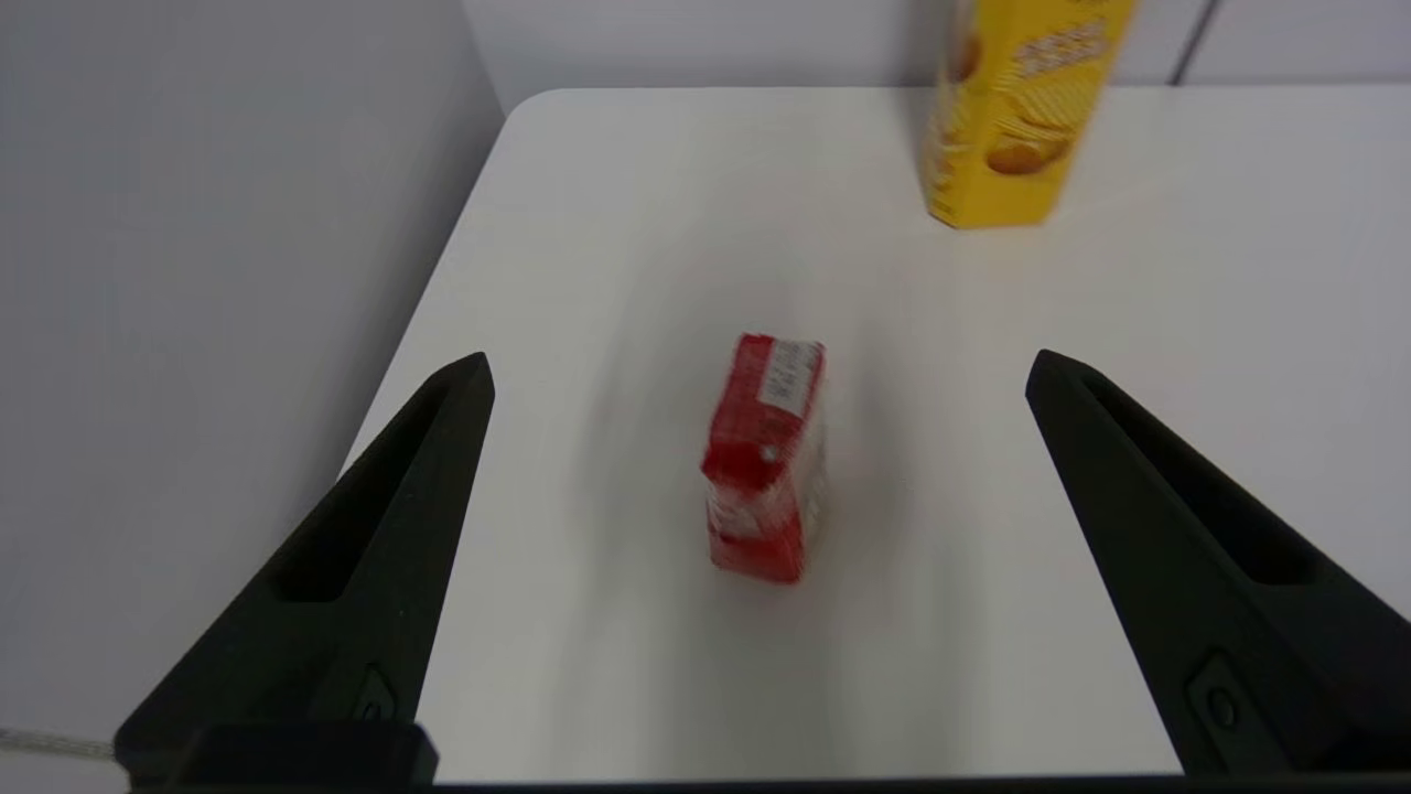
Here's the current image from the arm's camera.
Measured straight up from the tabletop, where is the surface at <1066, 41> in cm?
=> 9.3 centimetres
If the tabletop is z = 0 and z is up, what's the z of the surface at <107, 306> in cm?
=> 10.7 centimetres
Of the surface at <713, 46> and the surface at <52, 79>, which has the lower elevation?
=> The surface at <713, 46>
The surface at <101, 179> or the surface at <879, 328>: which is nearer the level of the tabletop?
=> The surface at <879, 328>
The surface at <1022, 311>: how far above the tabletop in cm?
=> 0.0 centimetres
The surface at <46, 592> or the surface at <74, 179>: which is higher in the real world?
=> The surface at <74, 179>
